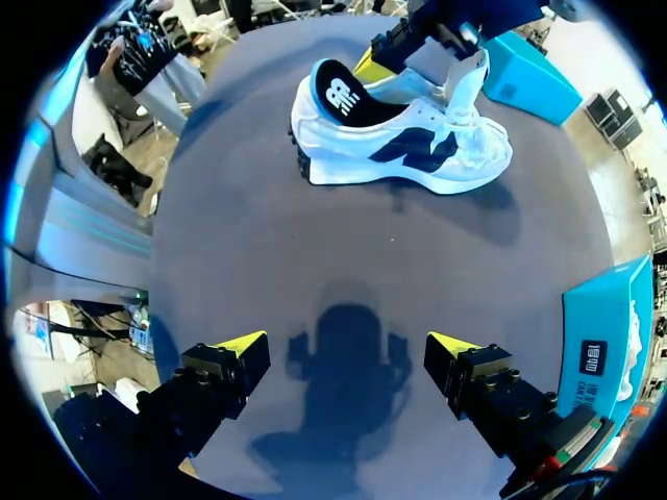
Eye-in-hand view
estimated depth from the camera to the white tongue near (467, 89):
12.3 centimeters
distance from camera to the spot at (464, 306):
22.4 centimeters
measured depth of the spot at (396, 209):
24.9 centimeters
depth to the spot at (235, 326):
22.2 centimeters
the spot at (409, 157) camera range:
20.9 centimeters
